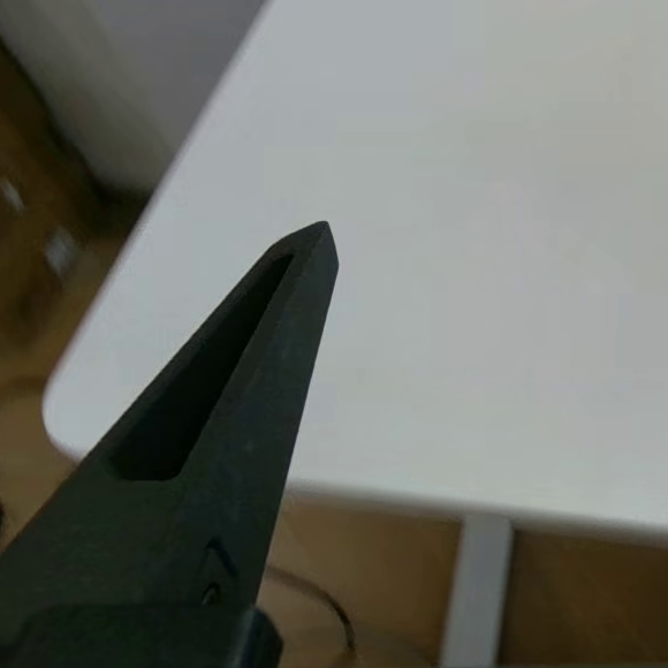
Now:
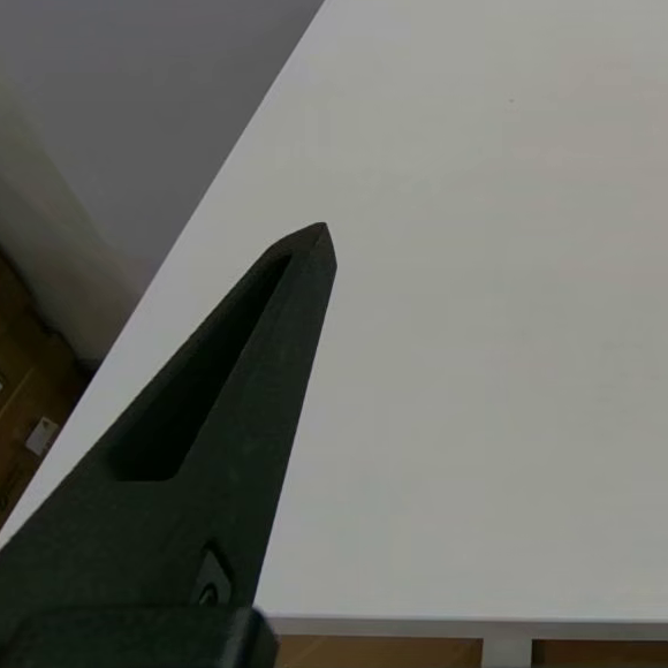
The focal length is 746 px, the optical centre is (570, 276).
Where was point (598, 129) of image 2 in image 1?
[644, 24]
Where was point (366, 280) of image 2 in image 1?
[400, 164]
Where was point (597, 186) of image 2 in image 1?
[637, 88]
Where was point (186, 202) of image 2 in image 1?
[206, 33]
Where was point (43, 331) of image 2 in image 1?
[59, 147]
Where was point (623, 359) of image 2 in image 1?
[645, 275]
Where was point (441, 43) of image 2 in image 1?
out of view
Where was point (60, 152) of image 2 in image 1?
out of view
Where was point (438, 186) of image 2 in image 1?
[476, 69]
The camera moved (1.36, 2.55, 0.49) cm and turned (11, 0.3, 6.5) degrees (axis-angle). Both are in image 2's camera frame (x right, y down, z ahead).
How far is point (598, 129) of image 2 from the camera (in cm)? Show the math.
Match in image 1: (644, 24)
Lens distortion: small
Corrected for the turn = (644, 24) rotated by (-11, -0.3, -6.5) degrees = (617, 169)
Disparity in y = 169 - 129 = 40 px
Pixels from centre = 169 - 276 = -107 px
Depth = (focal length * move down - pixels from centre * move ahead) / disparity = (746 * 2.55 - (-107) * 0.49) / 40 = (1902.3 - (-52.43)) / 40 = 1954.73 / 40 = 48.9 cm
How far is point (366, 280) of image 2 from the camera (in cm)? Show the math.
Match in image 1: (400, 164)
Lens distortion: small
Corrected for the turn = (400, 164) rotated by (-11, -0.3, -6.5) degrees = (394, 328)
Disparity in y = 328 - 280 = 48 px
Pixels from centre = 328 - 276 = 52 px
Depth = (focal length * move down - pixels from centre * move ahead) / disparity = (746 * 2.55 - 52 * 0.49) / 48 = (1902.3 - 25.48) / 48 = 1876.82 / 48 = 39.1 cm
